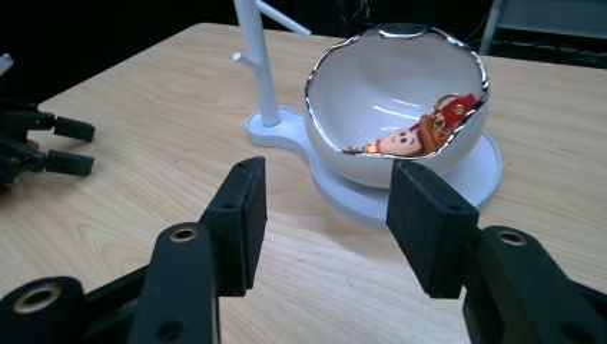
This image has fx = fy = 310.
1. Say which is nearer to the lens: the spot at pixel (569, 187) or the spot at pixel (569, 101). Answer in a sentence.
The spot at pixel (569, 187) is nearer the lens.
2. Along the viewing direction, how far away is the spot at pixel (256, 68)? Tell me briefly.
Somewhere near 0.293 m.
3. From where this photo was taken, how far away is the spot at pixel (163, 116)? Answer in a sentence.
It's roughly 0.416 m from the lens.
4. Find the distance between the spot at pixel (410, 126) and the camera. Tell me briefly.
0.270 m or so.
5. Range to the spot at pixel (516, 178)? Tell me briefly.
0.266 m from the camera.
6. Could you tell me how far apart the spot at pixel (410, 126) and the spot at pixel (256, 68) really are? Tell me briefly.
Looks like 0.150 m.
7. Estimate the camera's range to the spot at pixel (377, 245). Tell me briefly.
Depth: 0.238 m.
